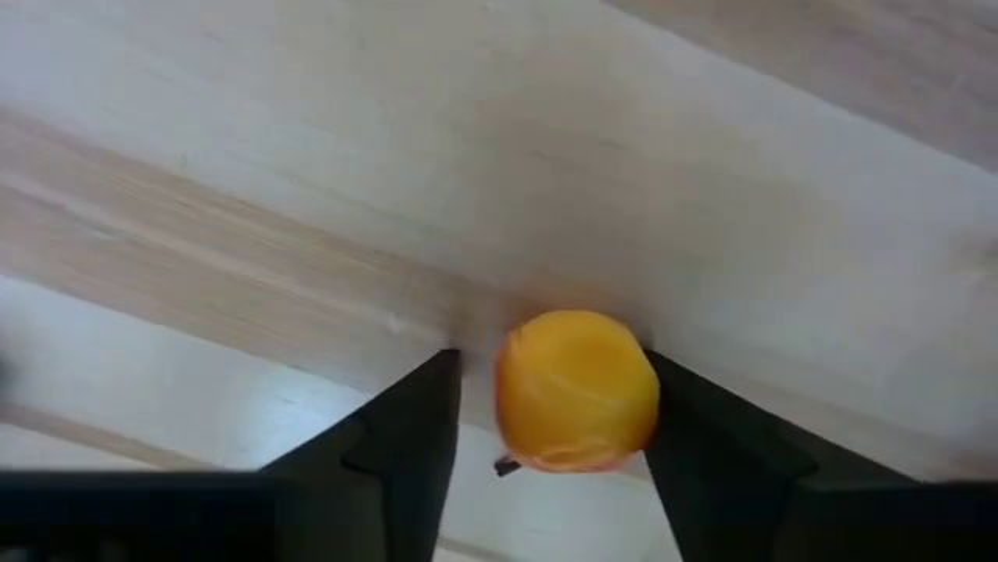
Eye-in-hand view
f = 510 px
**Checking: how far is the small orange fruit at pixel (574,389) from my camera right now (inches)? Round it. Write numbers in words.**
three inches

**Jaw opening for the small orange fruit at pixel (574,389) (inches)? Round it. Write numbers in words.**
one inch

